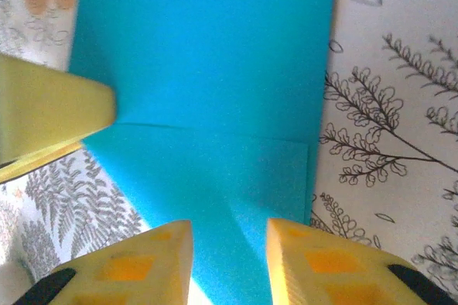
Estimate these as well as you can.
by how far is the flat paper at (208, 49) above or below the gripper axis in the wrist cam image 0.048 m up
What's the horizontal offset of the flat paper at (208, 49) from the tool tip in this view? 0.007 m to the left
